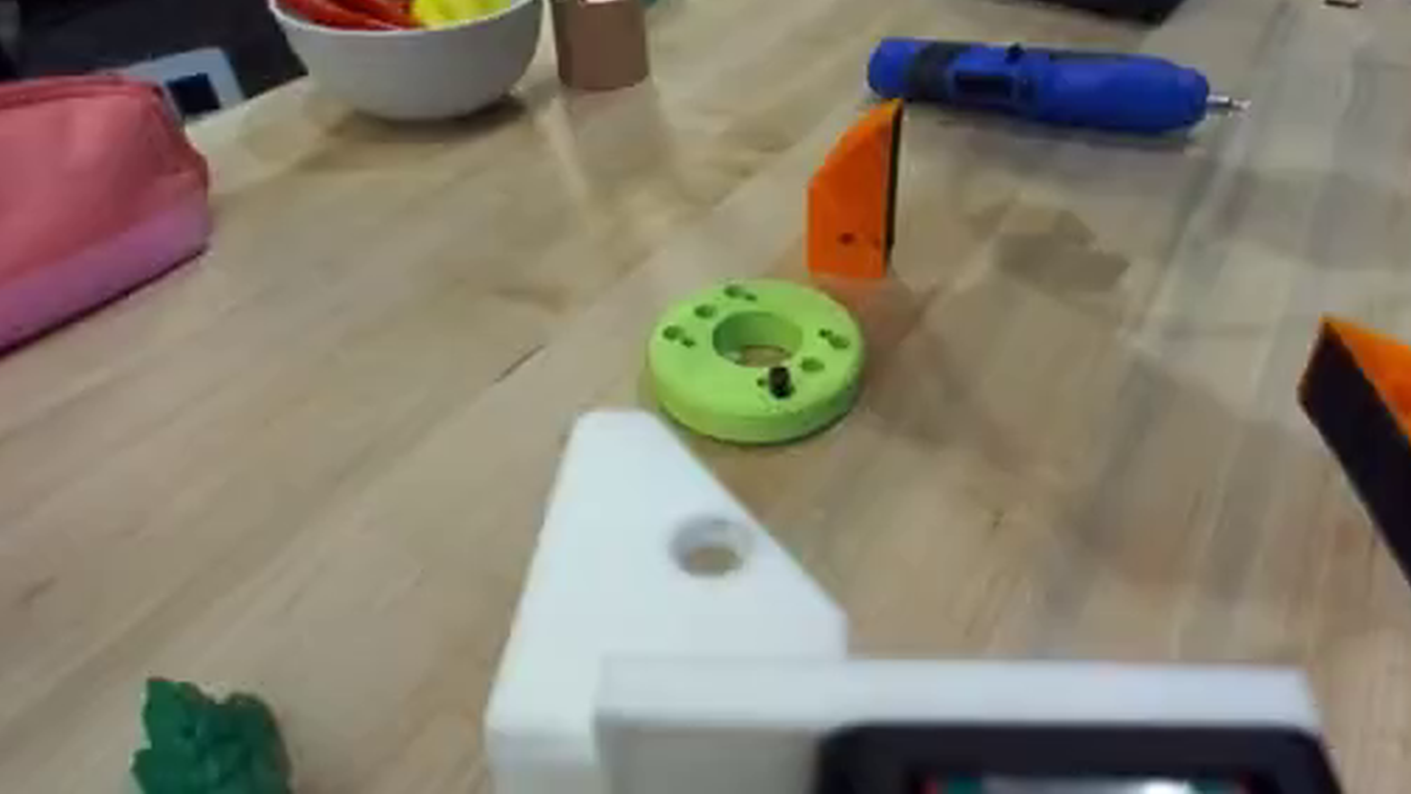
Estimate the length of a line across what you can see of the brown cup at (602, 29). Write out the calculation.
Physical span: about 5.6 cm
Opposite edges: (555, 35), (644, 25)
Span in pixels = sqrt((644 - 555)^2 + (35 - 25)^2) = 90 px
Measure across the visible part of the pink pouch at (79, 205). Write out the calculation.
Physical span: about 10.8 cm
Opposite edges: (79, 79), (79, 312)
Span in pixels = 312 - 79 = 233 px
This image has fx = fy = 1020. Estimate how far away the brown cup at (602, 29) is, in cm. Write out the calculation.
Distance from the camera = focal length * physical span / span in pixels = 1020 * 5.6 / 90 = 63.5 cm
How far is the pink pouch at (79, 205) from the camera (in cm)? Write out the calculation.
Distance from the camera = focal length * physical span / span in pixels = 1020 * 10.8 / 233 = 47.3 cm
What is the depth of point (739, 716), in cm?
9.9
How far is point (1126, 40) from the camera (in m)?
0.75
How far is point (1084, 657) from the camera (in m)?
0.33
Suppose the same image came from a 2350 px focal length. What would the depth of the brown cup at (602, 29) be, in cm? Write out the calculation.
Distance from the camera = focal length * physical span / span in pixels = 2350 * 5.6 / 90 = 146.2 cm
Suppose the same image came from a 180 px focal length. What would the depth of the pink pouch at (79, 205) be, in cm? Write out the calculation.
Distance from the camera = focal length * physical span / span in pixels = 180 * 10.8 / 233 = 8.3 cm
